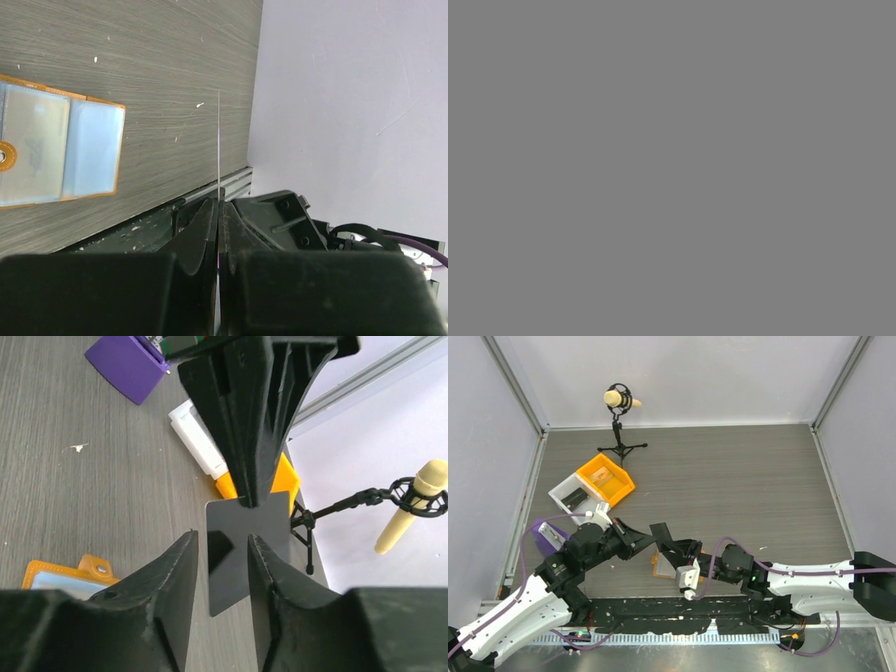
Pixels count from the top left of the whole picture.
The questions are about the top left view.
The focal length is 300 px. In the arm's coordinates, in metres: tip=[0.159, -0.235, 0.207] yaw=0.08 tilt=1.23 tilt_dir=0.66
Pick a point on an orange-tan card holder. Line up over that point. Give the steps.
Orange-tan card holder: pixel (37, 150)
Spot straight below the gripper: (8, 166)
Error right in the picture ≈ 0.041 m
Error up in the picture ≈ -0.001 m
Picture right, in the arm's axes = (cos(yaw), sin(yaw)) = (cos(0.08), sin(0.08)) = (0.997, 0.080)
Picture up, in the arm's axes = (-sin(yaw), cos(yaw)) = (-0.080, 0.997)
Move = error right × picture right + error up × picture up = 0.041 × (0.997, 0.080) + (-0.001) × (-0.080, 0.997) = (0.041, 0.002) m
Target = tip + move = (0.159, -0.235) + (0.041, 0.002) = (0.200, -0.233) m
Length of the move = √(0.041² + 0.002²) = 0.041 m
Lined up before the move (within 0.02 m)? 0.041 ≥ 0.02, so no
